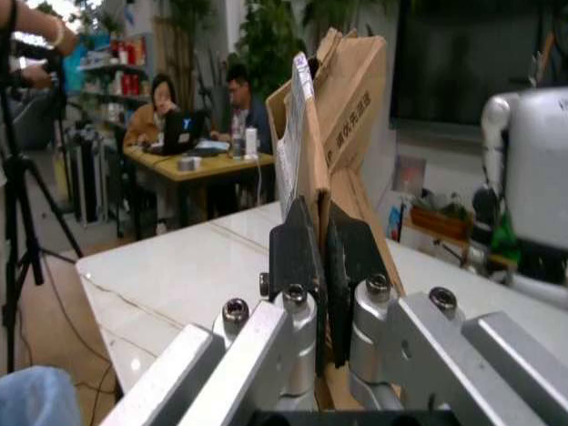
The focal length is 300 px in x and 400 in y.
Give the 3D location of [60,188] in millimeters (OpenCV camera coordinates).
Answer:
(-2721, -220, 3539)

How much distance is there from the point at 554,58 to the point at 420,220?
0.984 meters

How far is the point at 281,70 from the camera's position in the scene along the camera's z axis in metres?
2.867

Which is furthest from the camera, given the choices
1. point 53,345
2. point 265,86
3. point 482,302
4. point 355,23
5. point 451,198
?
point 265,86

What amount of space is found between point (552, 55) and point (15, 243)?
8.949ft

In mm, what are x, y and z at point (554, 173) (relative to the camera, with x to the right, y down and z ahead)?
(636, -70, 690)

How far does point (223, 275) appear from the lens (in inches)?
29.15

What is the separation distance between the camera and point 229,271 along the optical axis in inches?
29.64

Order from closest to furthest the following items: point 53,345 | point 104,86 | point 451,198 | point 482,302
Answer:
point 482,302 → point 53,345 → point 451,198 → point 104,86

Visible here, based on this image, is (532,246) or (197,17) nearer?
(532,246)

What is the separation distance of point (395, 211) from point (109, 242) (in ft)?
8.569

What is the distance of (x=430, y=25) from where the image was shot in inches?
82.21

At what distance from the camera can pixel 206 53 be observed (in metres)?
3.830

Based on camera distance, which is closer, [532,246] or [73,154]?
[532,246]

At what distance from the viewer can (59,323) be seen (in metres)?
1.815

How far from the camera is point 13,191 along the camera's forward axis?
1.132 m

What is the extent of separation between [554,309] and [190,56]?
161.40 inches

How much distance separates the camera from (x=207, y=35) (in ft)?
12.324

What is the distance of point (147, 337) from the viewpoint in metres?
0.547

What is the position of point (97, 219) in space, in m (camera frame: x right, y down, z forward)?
(-1.992, 0.055, 3.121)

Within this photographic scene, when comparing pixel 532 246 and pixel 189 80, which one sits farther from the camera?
pixel 189 80

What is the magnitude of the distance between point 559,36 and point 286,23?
201.1 centimetres

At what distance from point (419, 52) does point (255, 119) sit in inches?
52.73
